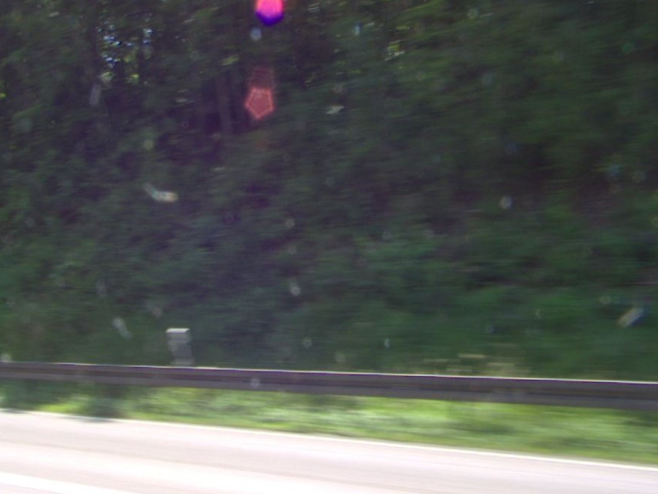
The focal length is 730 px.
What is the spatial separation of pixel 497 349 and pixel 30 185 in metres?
17.1

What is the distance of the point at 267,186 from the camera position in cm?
2129

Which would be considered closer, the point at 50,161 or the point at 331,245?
the point at 331,245

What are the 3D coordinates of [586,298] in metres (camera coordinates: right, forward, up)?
(4.40, 13.40, -0.88)

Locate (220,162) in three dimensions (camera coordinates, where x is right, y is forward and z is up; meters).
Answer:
(-3.93, 26.30, 2.91)

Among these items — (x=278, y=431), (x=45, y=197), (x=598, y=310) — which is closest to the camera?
(x=278, y=431)

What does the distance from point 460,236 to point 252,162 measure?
7352 mm

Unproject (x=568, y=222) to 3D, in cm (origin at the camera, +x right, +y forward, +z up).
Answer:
(484, 1594, 45)

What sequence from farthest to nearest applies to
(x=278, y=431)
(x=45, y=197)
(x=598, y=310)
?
(x=45, y=197), (x=598, y=310), (x=278, y=431)

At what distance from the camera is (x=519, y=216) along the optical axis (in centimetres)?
1653

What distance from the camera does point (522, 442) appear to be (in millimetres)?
8664

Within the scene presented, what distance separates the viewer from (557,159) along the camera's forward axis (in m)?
16.5

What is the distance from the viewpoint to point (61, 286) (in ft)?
60.2

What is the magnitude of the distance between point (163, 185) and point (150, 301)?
5.23 metres

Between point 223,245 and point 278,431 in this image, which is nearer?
point 278,431

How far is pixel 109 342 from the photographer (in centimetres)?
1595

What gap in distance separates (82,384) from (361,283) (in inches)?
232

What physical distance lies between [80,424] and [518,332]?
7.20 meters

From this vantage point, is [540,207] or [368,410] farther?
[540,207]

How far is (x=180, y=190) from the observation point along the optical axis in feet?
72.9

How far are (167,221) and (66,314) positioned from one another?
501cm

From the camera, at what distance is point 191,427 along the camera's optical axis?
10089mm

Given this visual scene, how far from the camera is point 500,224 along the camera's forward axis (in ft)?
53.2
